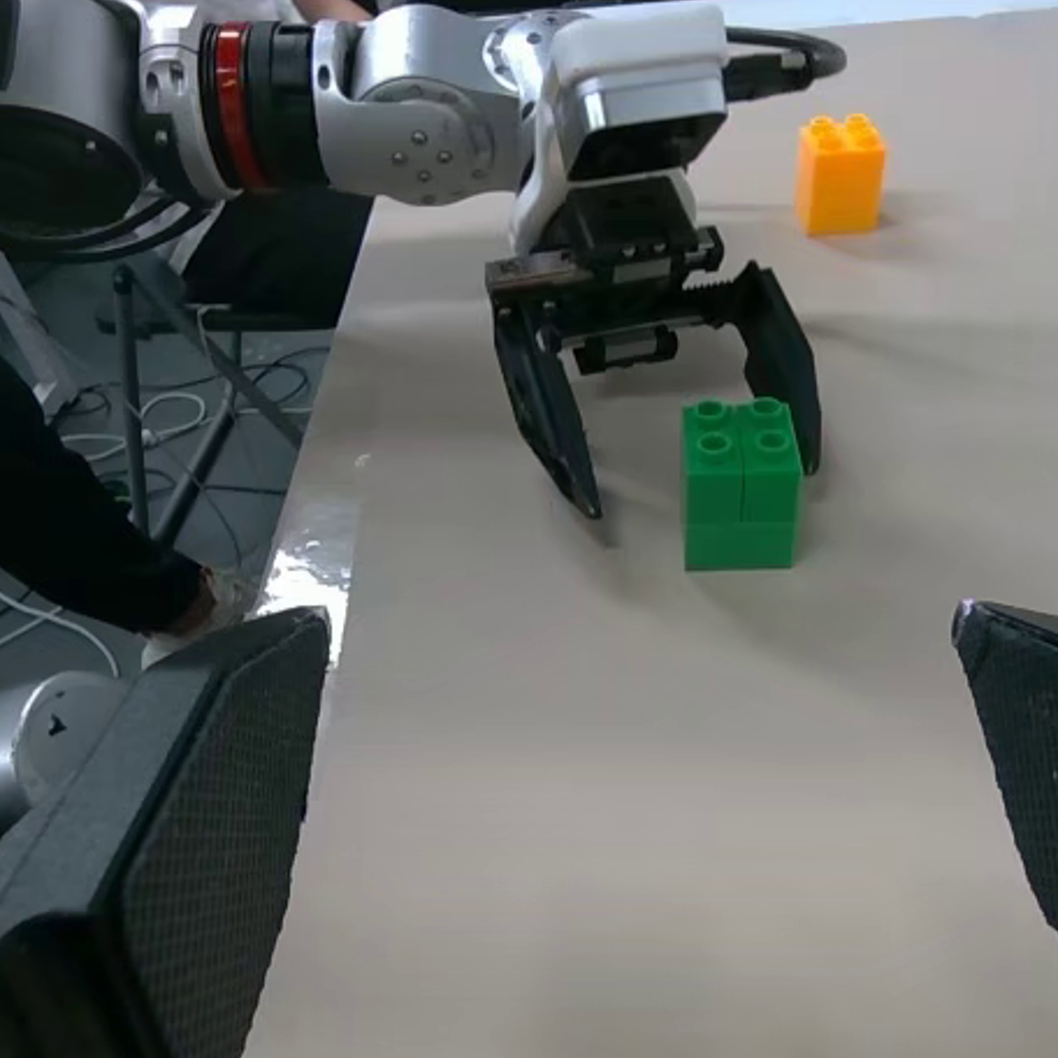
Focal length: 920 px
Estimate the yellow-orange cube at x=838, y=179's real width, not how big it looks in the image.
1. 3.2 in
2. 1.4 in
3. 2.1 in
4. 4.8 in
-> 2.
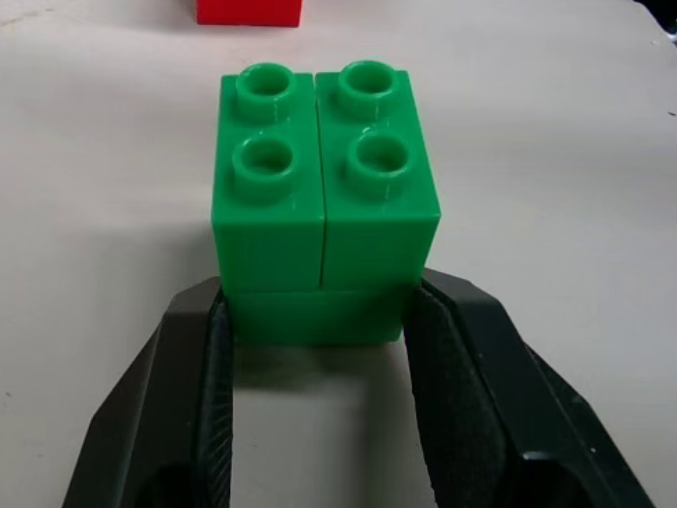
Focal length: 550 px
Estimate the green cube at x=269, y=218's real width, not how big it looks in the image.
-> 0.6 in
